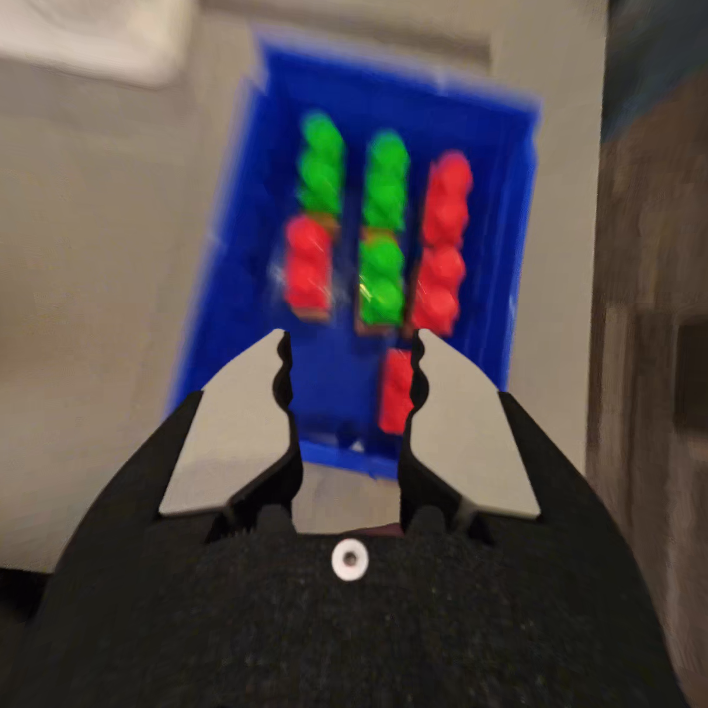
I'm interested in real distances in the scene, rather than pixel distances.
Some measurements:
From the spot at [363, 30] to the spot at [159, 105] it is 9.3 inches.
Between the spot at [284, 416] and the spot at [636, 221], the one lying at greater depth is the spot at [636, 221].
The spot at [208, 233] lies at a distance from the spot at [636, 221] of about 59.8 inches.
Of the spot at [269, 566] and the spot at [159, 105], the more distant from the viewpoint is the spot at [159, 105].
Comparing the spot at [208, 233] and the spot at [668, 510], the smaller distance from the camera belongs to the spot at [208, 233].
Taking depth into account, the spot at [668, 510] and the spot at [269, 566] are 59.8 inches apart.
